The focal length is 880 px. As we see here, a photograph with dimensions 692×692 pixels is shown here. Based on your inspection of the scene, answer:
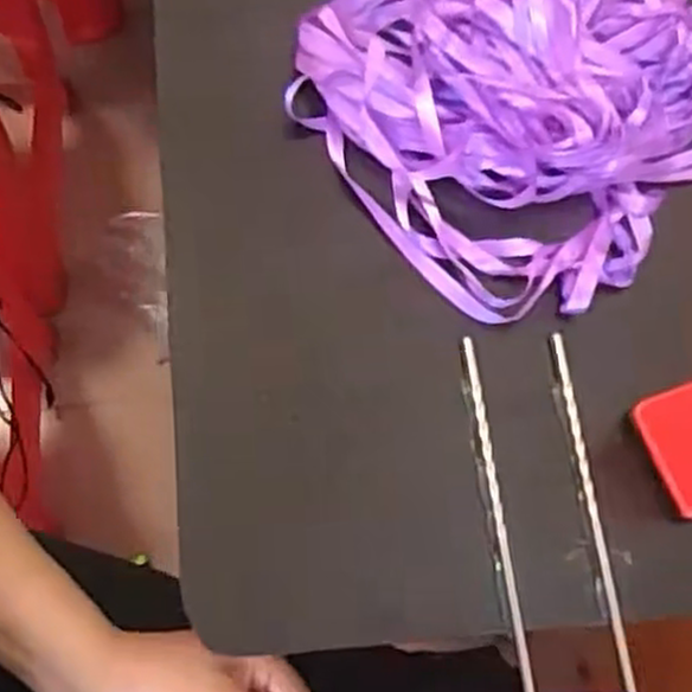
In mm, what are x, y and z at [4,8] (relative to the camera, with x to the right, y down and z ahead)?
(-506, -499, 1263)

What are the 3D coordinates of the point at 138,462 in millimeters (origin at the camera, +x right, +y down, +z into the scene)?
(-300, 168, 1244)

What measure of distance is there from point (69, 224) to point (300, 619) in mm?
923

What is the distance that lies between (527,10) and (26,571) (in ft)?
1.317

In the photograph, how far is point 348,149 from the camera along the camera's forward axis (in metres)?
0.502

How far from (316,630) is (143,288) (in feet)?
2.963

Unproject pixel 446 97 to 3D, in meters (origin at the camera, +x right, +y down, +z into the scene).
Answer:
(0.056, -0.142, 0.510)

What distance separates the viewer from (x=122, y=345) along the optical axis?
1235 millimetres

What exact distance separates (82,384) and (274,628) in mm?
856

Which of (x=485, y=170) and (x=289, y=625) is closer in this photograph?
(x=289, y=625)

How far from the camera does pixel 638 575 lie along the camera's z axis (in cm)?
44.4

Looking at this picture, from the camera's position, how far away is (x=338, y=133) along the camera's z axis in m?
0.501

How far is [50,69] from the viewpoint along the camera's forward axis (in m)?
1.323

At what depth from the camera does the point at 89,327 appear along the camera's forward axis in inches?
47.86

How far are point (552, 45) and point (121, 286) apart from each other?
84.3 cm

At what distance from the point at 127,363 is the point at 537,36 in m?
0.870

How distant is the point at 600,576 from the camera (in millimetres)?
430

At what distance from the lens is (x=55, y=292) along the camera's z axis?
1.165m

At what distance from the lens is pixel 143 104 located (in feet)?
4.419

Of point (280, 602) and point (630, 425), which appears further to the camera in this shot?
point (630, 425)

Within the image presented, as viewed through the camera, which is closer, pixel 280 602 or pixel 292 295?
pixel 280 602
